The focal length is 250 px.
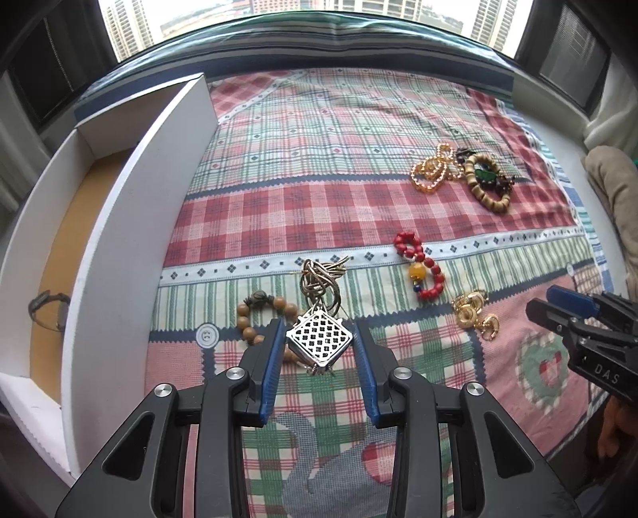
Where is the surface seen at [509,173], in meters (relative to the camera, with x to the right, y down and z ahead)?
(0.311, -0.147, 0.289)

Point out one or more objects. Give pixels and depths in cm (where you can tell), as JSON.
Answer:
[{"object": "plaid cloth", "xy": [319, 199], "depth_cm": 25.6}, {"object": "silver lattice pendant", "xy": [320, 343], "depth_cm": 11.2}, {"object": "brown bead bracelet", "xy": [255, 319]}]

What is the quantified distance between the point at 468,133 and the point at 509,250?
0.237 m

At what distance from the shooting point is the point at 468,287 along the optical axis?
217mm

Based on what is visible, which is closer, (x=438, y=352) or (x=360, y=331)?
(x=360, y=331)

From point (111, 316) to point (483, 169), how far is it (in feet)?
1.572

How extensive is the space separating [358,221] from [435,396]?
0.657 feet

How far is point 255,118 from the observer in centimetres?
32.7

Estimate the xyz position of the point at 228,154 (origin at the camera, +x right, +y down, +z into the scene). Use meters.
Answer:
(-0.119, -0.147, 0.293)

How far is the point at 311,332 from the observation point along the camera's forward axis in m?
0.114

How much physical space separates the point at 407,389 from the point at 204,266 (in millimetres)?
215

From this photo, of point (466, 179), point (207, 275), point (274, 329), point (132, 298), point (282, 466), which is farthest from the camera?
point (466, 179)

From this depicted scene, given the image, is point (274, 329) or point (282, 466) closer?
point (274, 329)

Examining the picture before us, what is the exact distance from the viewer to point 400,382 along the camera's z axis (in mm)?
71

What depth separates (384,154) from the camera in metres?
0.291

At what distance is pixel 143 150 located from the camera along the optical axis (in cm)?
16.8

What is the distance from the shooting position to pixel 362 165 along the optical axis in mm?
282

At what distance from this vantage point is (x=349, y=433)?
16.5 cm
